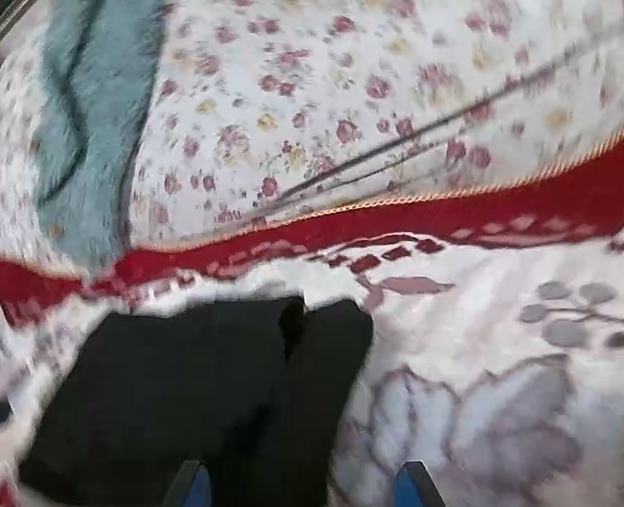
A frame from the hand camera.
Given point (161, 282) and point (365, 337), the farther one from the lens is point (161, 282).
The camera is separated from point (327, 229) by 46.4 cm.
In this photo, of point (51, 448) and point (449, 32), the one closer to the camera is point (51, 448).
Of point (9, 152) and point (252, 396), the one nearer the lens is point (252, 396).
